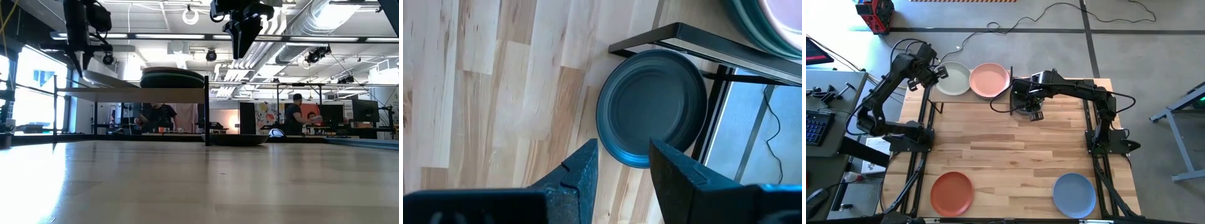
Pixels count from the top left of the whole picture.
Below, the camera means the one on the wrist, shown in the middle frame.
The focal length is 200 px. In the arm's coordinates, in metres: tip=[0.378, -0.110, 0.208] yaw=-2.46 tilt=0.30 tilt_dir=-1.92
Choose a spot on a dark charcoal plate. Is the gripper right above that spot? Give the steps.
Dark charcoal plate: at (650, 106)
Where the gripper would land: (577, 97)
Error right in the picture ≈ 0.124 m
Error up in the picture ≈ -0.021 m
Picture right, in the arm's axes = (cos(yaw), sin(yaw)) = (cos(-2.46), sin(-2.46)) = (-0.777, -0.630)
Picture up, in the arm's axes = (-sin(yaw), cos(yaw)) = (0.630, -0.777)
Move = error right * picture right + error up * picture up = 0.124 * (-0.777, -0.630) + (-0.021) * (0.630, -0.777) = (-0.110, -0.062) m
New position = tip + move = (0.378, -0.110) + (-0.110, -0.062) = (0.268, -0.172) m
Distance to move = sqrt((-0.110)^2 + (-0.062)^2) = 0.126 m
Lined up (within 0.02 m)? 0.126 >= 0.02, so no
